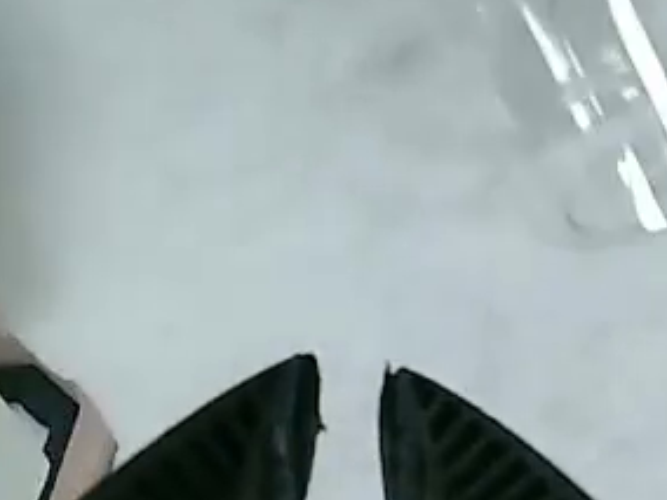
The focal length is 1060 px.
Q: What's the length of the vector from the spot at <616, 85> to the spot at <135, 149>, in centimetres?
A: Around 8.8 cm
Q: What's the length of the vector from the spot at <440, 289> to the spot at <372, 273>, in centimetres?
A: Around 1.4 cm
Q: What's the length of the vector from the spot at <257, 73> to the spot at <99, 268>, in centimetres?
A: Around 5.0 cm
Q: What is the depth value of the spot at <135, 149>, in centimetres?
A: Around 19.6 cm
